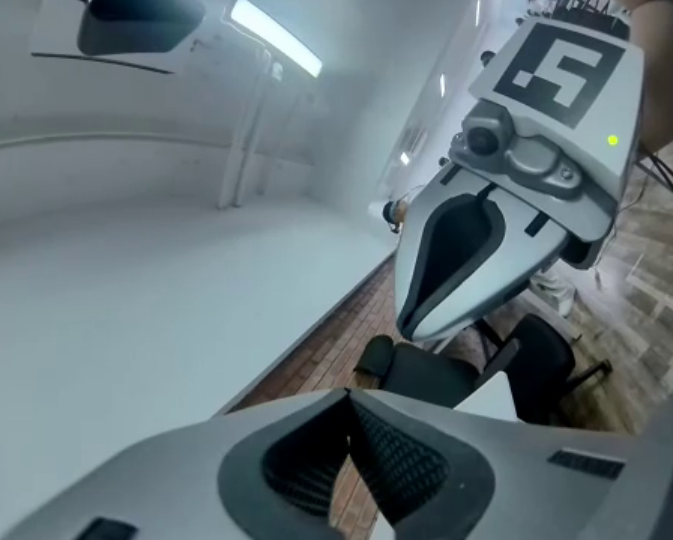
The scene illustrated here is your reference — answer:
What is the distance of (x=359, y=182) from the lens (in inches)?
122.44

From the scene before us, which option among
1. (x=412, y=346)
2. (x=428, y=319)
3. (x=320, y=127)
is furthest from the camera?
(x=320, y=127)

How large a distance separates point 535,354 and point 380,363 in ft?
2.47

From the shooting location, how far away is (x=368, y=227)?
3.19 meters

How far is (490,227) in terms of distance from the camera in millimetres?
114

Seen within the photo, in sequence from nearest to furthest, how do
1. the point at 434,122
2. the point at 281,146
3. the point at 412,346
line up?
the point at 412,346 < the point at 281,146 < the point at 434,122

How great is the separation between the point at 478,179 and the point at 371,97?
3467 mm

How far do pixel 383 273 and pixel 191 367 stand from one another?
207.6 cm

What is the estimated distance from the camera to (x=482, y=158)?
105mm

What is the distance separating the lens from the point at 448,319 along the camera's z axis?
11.1 centimetres

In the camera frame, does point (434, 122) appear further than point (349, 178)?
Yes

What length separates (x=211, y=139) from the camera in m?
1.74

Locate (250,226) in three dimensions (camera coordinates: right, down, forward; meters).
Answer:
(-0.699, -0.355, 1.766)

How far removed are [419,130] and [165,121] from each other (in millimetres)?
4024

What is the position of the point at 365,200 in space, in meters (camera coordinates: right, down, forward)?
(0.414, -0.994, 3.159)

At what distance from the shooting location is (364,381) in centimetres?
111.8

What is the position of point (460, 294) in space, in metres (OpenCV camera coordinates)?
(0.065, 0.012, 0.110)

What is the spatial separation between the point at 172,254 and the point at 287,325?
768 mm

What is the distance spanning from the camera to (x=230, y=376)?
0.73 metres

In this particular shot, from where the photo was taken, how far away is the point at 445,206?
127 mm

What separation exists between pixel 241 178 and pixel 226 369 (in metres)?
1.72

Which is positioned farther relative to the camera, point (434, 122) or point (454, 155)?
point (434, 122)

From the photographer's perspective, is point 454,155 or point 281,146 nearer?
point 454,155
